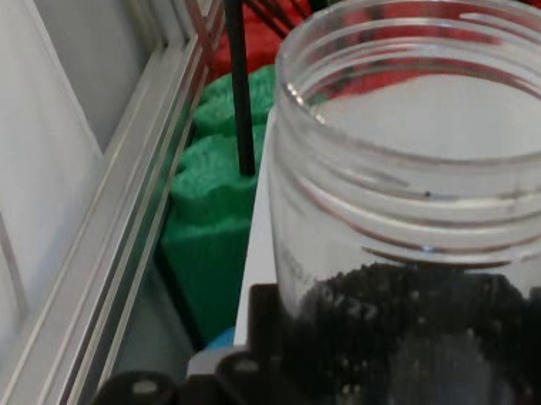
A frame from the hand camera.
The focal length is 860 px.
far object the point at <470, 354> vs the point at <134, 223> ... The point at <134, 223>.
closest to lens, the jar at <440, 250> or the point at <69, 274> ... The jar at <440, 250>.
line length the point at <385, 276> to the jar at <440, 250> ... 1.1 cm.
